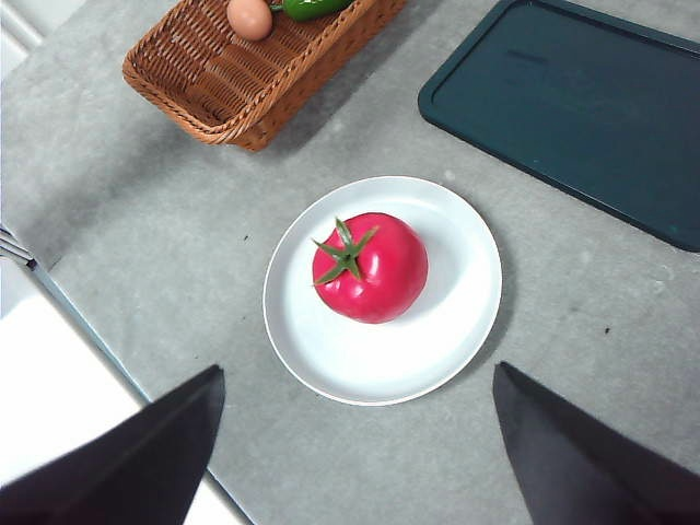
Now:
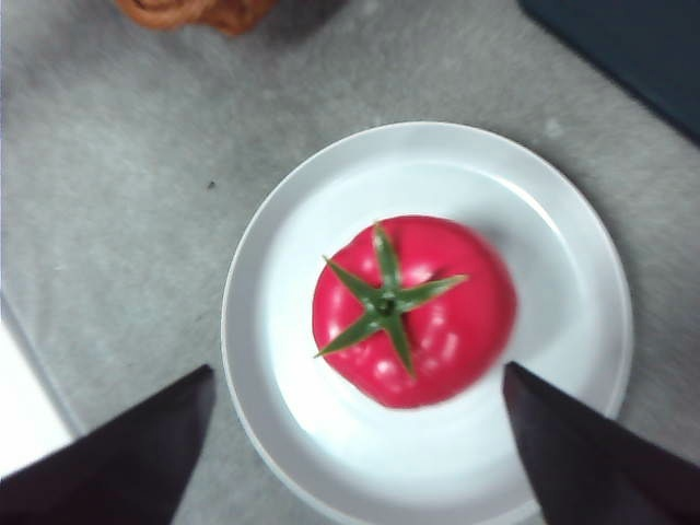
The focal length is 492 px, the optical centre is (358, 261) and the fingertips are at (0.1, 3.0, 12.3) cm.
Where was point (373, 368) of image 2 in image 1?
[347, 292]
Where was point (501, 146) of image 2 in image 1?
[418, 183]
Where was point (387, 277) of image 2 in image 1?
[346, 242]
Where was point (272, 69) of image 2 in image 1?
[281, 167]
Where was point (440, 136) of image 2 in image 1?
[385, 184]
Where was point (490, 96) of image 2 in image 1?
[412, 164]
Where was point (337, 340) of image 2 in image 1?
[322, 278]
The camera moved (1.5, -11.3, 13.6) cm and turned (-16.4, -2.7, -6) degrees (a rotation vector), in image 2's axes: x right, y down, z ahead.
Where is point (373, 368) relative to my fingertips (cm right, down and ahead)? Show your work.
In image 1: (347, 292)
Lens distortion: small
With the camera's turn undone = (347, 292) rotated by (16.4, 2.7, 6) degrees = (375, 149)
Shift in y = 149 - 368 = -219 px
Pixels from centre = 149 - 261 = -112 px
Depth = (focal length * move down - pixels from centre * move ahead) / shift = (492 * (-11.3) - (-112) * 13.6) / (-219) = (-5559.6 - (-1523.2)) / (-219) = -4036.4 / (-219) = 18.4 cm
Right of the camera = (x - centre x) * depth / focal length = (373 - 358) * 18.4 / 492 = 0.6 cm
Down from the camera = (y - centre y) * depth / focal length = (368 - 261) * 18.4 / 492 = 4.0 cm
Offset = (right, down, depth) - fingertips = (0.6, 4.0, 18.4) - (0.1, 3.0, 12.3) = (0.5, 1.0, 6.1) cm
Would the fingertips close on that exact spot? no
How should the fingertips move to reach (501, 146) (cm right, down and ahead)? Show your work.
In image 1: (418, 183)
Lens distortion: small
With the camera's turn undone = (418, 183) rotated by (16.4, 2.7, 6) degrees = (465, 35)
Shift in y = 35 - 146 = -111 px
Pixels from centre = 35 - 261 = -226 px
Depth = (focal length * move down - pixels from centre * move ahead) / shift = (492 * (-11.3) - (-226) * 13.6) / (-111) = (-5559.6 - (-3073.6)) / (-111) = -2486 / (-111) = 22.4 cm
Right of the camera = (x - centre x) * depth / focal length = (501 - 358) * 22.4 / 492 = 6.5 cm
Down from the camera = (y - centre y) * depth / focal length = (146 - 261) * 22.4 / 492 = -5.2 cm
Offset = (right, down, depth) - fingertips = (6.5, -5.2, 22.4) - (0.1, 3.0, 12.3) = (6.4, -8.2, 10.1) cm
Would the fingertips close on that exact spot? no
